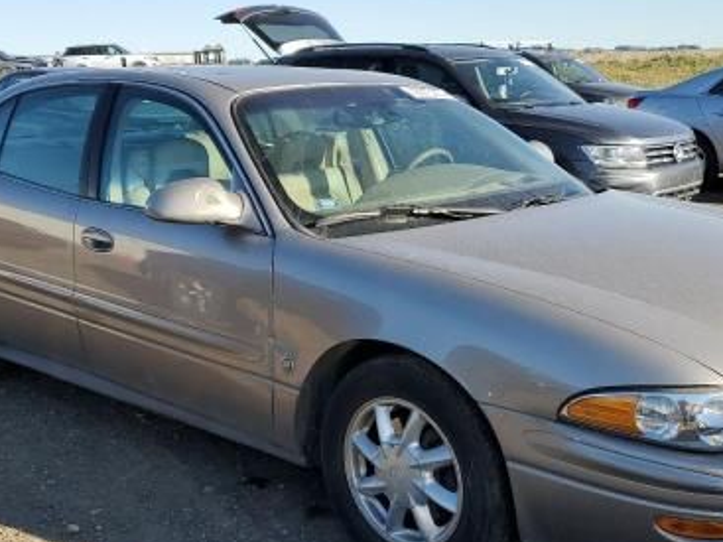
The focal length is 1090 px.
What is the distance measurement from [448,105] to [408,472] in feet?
6.61

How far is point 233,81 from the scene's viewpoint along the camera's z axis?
4391 millimetres

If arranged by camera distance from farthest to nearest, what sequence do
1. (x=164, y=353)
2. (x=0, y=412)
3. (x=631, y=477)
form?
(x=0, y=412), (x=164, y=353), (x=631, y=477)

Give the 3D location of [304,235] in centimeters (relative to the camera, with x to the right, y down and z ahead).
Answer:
(-19, -12, 367)

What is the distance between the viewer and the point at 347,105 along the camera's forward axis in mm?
4409

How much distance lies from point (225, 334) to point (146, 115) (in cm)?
111

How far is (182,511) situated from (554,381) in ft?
5.52

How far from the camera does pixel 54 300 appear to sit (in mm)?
4606

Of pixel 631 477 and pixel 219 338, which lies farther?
pixel 219 338

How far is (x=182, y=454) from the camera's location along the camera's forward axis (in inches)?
177

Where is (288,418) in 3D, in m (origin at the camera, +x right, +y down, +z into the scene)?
(-0.25, 0.50, 3.68)

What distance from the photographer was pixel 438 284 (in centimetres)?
326

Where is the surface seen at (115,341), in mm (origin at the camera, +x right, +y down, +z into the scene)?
(-969, 280, 4300)

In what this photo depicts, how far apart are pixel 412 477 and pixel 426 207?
109 cm

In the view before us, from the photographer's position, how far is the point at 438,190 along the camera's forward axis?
4.14m

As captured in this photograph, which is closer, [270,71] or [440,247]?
[440,247]

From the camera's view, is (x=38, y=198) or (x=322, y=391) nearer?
(x=322, y=391)

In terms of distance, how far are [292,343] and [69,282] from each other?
133 centimetres

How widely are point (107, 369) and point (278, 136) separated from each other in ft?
3.95

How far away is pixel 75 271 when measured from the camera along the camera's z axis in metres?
4.44

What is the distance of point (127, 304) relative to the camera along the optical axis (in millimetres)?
4195

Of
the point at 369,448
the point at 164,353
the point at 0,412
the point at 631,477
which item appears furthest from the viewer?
the point at 0,412

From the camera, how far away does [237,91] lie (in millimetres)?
4250
